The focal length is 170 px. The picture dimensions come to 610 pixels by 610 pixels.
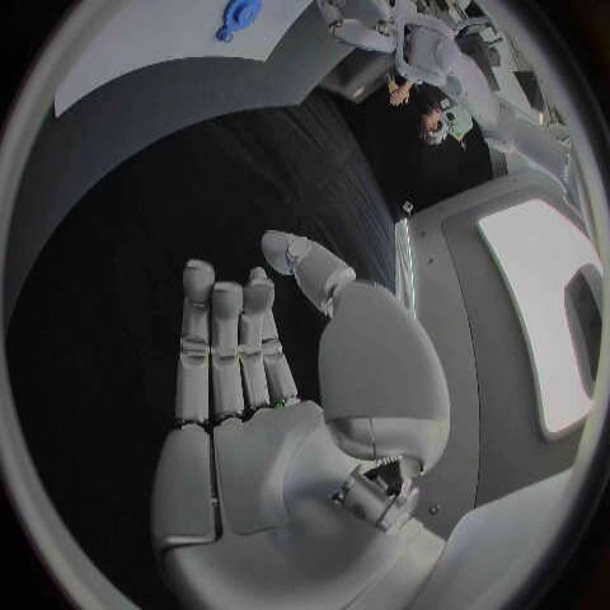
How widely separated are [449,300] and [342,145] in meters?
2.06

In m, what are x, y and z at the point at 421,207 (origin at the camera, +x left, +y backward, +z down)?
(-2.399, -2.659, -1.526)

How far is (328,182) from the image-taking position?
1.28 meters

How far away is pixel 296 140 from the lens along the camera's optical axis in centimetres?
103.9

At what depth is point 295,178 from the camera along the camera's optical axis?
977mm

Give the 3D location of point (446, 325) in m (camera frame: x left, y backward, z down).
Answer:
(-1.822, -1.645, 0.213)

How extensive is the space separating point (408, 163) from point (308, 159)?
2.41 metres

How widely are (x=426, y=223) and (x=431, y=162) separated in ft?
2.96

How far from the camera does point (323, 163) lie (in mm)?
1270

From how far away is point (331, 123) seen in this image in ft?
5.04

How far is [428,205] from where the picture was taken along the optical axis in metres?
2.56

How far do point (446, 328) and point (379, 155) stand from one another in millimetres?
2418

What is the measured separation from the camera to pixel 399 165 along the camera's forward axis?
2.31 m

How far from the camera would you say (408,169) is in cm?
229.8

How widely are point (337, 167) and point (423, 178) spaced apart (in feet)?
7.18

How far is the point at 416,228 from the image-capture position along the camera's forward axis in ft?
8.54

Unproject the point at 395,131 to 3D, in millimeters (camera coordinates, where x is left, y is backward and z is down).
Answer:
(-1540, -1933, -2214)
